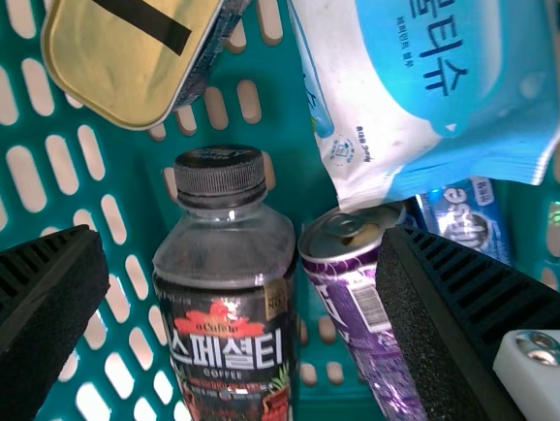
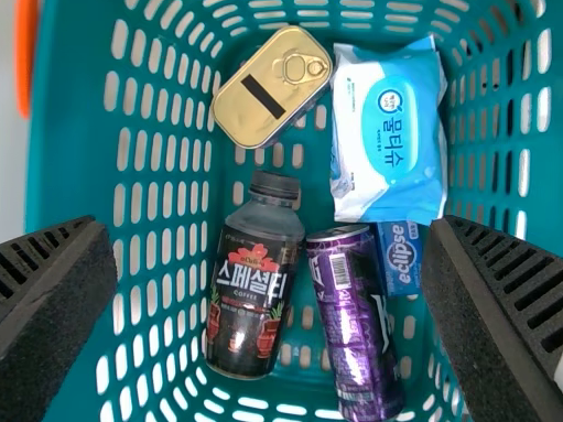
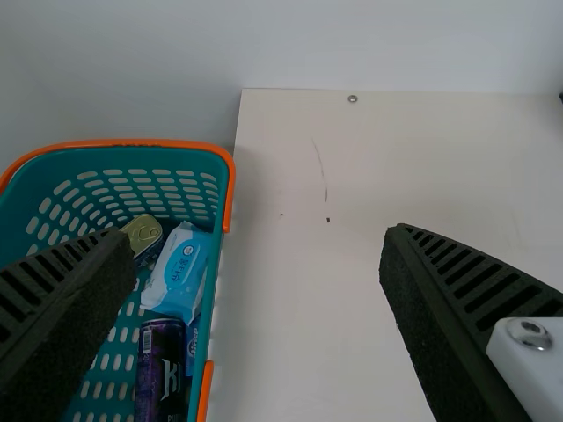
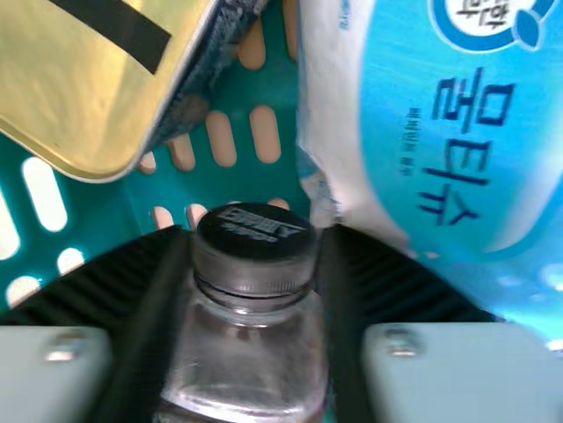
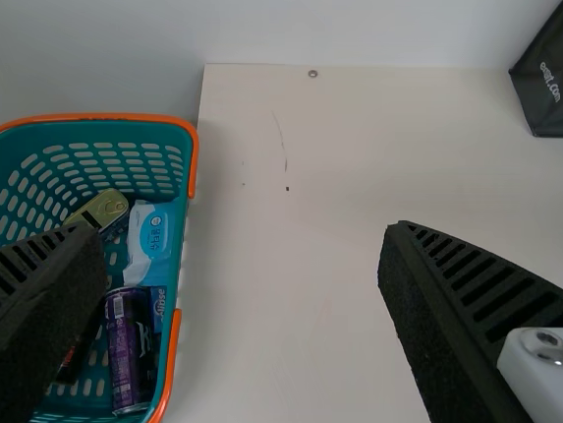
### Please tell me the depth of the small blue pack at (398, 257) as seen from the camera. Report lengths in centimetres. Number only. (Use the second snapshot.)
35.7

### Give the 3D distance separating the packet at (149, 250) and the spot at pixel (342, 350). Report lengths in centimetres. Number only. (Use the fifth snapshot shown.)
30.5

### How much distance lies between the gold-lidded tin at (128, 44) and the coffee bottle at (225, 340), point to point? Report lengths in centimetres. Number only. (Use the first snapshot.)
12.7

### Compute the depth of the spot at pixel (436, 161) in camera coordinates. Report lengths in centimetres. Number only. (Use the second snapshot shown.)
31.8

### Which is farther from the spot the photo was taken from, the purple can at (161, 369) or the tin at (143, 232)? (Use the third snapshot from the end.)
tin

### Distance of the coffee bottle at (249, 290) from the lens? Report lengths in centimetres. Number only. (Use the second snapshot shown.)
33.3

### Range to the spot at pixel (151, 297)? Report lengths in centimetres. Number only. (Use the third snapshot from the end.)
48.6

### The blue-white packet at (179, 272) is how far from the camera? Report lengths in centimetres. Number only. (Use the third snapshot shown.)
49.0

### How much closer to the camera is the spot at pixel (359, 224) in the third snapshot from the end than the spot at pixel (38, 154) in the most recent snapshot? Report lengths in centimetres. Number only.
9.1

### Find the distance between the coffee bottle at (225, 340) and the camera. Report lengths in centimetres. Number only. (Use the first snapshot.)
16.5

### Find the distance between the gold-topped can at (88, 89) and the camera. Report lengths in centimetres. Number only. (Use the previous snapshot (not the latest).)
8.3

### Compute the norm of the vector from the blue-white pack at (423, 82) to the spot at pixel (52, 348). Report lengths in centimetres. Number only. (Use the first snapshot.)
13.8

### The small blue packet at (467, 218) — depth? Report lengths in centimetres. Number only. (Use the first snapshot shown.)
17.9

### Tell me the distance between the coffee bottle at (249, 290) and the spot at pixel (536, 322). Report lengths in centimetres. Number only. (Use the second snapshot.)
26.8

